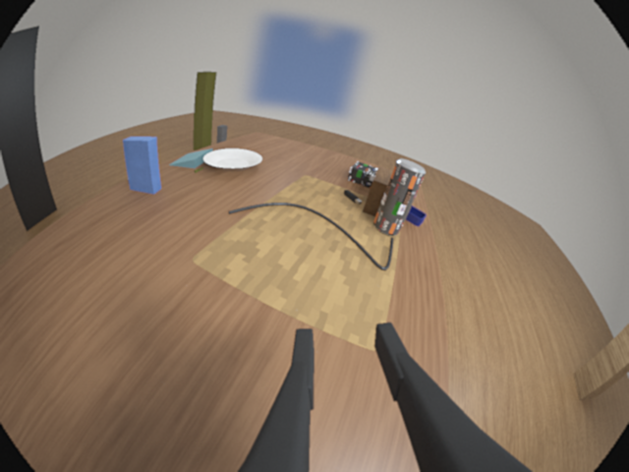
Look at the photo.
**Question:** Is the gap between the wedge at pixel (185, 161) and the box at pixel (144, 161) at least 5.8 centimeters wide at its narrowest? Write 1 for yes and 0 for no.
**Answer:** 1

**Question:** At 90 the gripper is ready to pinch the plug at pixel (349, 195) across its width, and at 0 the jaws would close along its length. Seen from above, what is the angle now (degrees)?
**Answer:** Approximately 59 degrees

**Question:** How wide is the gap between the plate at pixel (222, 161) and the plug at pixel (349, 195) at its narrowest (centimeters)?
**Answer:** Approximately 21.2 centimeters

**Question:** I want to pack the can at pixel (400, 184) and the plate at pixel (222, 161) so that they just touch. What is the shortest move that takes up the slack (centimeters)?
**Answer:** Approximately 29.5 centimeters

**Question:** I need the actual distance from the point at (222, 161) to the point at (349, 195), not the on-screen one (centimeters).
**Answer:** Approximately 32.9 centimeters

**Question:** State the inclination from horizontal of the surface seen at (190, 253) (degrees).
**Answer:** Approximately 0 degrees

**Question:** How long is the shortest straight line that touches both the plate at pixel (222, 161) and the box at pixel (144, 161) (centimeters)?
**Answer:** Approximately 12.4 centimeters

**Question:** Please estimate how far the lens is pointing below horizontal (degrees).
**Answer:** Approximately 36 degrees

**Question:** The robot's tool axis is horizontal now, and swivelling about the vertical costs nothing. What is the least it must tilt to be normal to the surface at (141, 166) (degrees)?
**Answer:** Approximately 0 degrees

